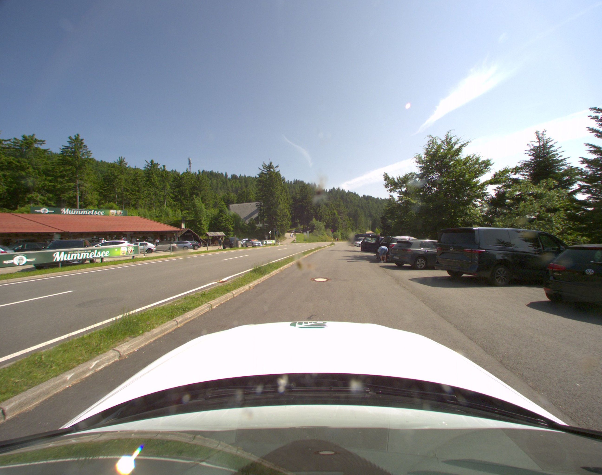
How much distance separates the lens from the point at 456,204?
15770 millimetres

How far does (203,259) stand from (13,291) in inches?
330

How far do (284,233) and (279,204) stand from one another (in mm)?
13226

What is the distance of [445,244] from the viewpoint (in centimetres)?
826

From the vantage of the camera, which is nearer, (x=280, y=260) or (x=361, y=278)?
(x=361, y=278)

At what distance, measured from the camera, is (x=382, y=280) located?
26.0 ft

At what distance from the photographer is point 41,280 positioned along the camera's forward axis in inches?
316

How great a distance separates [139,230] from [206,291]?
40393 mm

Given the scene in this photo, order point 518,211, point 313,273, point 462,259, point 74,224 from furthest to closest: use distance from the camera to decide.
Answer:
point 74,224
point 518,211
point 313,273
point 462,259

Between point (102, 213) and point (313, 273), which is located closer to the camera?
point (313, 273)

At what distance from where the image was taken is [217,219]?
177 feet

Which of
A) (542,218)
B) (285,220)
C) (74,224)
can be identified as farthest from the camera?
(285,220)

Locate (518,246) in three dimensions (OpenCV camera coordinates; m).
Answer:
(6.93, 0.35, 7.31)

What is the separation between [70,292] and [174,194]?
83.7 metres

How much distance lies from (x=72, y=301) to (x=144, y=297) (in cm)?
145

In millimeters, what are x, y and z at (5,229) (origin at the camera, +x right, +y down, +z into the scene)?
(-37836, -839, 28398)

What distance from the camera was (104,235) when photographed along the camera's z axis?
121 feet

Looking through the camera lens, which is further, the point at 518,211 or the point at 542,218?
the point at 542,218

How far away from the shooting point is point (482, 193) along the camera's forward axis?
15676 mm

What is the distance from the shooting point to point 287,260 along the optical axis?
1350 cm

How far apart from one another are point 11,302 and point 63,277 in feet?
13.0

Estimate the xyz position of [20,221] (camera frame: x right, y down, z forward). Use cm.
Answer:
(-3860, -191, 3048)

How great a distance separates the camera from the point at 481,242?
718cm
